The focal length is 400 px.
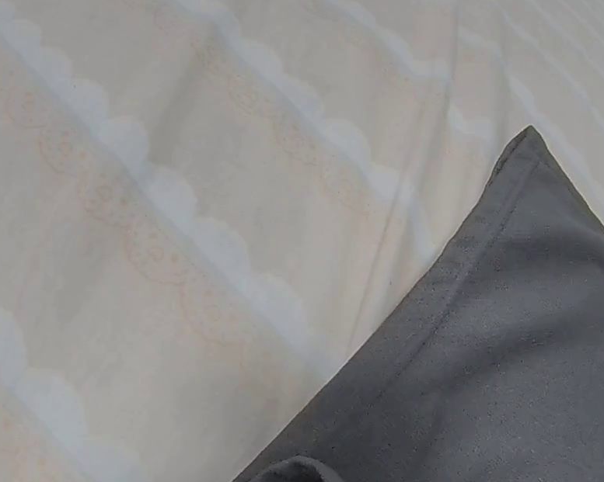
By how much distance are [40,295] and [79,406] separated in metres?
0.040

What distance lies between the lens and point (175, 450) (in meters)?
0.113

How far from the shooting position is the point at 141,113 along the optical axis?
0.161m

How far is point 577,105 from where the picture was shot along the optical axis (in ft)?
0.902

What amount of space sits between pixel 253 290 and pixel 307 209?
4.1 cm

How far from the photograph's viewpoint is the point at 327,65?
203 mm

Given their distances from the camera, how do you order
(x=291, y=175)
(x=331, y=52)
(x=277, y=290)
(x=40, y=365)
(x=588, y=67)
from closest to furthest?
(x=40, y=365)
(x=277, y=290)
(x=291, y=175)
(x=331, y=52)
(x=588, y=67)

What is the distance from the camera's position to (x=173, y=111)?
0.166m

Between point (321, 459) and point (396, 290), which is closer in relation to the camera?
point (321, 459)

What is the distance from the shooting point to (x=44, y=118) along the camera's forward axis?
149 mm

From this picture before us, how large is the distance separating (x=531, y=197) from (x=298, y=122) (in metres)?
0.122

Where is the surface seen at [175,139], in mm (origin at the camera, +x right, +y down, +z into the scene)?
(-50, -41, 160)

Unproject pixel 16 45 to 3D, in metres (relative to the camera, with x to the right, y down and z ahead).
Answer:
(-0.129, -0.096, 0.162)

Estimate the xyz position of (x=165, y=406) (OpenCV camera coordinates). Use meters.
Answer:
(-0.044, 0.051, 0.118)

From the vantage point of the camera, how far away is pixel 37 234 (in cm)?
13.0

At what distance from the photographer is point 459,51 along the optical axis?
0.797ft

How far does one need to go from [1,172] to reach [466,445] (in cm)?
20.4

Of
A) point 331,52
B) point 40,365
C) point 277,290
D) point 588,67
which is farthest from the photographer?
point 588,67

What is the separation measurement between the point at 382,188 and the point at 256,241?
2.46 inches

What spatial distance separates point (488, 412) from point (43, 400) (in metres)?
0.161

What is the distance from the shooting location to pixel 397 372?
135mm

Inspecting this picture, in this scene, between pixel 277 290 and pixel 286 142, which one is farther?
pixel 286 142

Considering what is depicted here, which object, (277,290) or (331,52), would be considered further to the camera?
(331,52)
